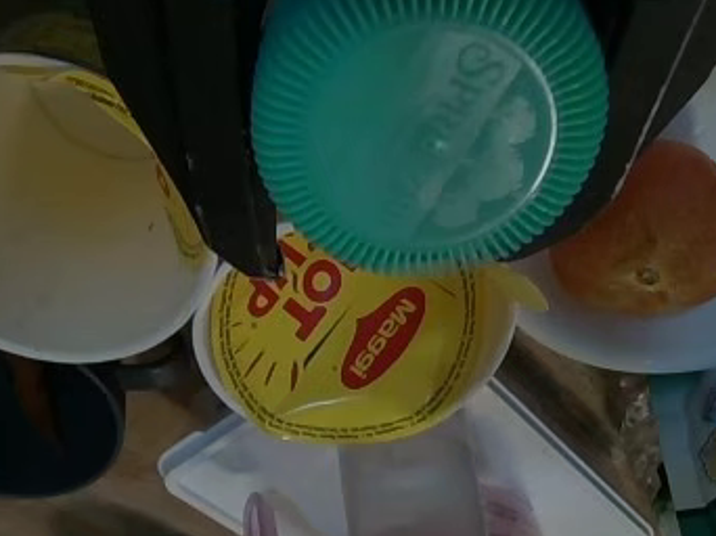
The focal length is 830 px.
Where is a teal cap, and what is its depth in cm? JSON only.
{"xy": [430, 82], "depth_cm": 6.6}
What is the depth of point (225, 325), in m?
0.22
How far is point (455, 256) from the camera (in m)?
0.08
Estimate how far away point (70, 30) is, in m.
0.23
